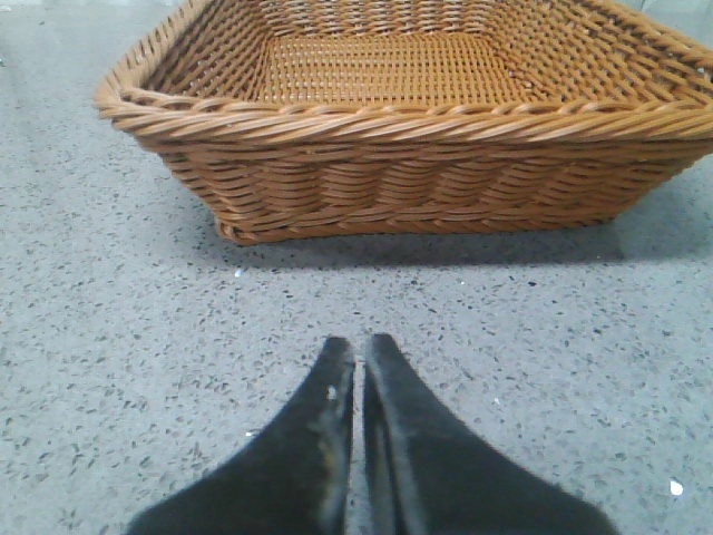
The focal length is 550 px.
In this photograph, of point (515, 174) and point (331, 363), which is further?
point (515, 174)

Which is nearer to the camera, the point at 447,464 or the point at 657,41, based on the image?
the point at 447,464

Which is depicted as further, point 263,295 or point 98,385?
point 263,295

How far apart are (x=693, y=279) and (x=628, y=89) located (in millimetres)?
100

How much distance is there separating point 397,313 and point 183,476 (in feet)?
0.286

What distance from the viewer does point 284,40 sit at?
0.438 m

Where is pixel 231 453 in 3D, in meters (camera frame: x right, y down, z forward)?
(-0.035, 0.057, 0.151)

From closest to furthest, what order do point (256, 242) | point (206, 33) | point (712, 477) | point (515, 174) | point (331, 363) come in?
point (331, 363), point (712, 477), point (515, 174), point (256, 242), point (206, 33)

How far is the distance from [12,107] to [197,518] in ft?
1.260

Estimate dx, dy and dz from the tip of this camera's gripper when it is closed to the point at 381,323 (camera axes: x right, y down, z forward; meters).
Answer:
(0.009, -0.005, 0.077)

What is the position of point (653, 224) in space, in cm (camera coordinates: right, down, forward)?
(13.2, -0.9, 24.8)

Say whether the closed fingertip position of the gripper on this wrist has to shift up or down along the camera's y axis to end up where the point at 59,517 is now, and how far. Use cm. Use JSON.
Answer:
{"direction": "down", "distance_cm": 3.4}

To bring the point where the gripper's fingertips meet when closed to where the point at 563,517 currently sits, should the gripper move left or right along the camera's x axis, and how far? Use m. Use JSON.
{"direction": "right", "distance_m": 0.020}

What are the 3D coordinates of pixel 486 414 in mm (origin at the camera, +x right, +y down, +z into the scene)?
(38, 50, 163)

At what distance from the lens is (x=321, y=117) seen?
0.557 feet

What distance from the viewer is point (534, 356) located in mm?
182

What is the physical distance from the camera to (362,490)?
145mm

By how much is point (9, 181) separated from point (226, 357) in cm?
17.5

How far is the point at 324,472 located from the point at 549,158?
15.3cm

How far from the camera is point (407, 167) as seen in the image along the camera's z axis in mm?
191

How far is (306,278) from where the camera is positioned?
214 mm

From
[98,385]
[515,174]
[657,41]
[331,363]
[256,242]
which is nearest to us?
[331,363]

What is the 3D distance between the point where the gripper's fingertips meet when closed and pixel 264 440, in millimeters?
47

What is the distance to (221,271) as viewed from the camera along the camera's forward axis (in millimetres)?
217

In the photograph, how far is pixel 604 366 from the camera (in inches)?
7.02

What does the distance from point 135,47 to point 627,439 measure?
230 millimetres

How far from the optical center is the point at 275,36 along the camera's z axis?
1.459ft
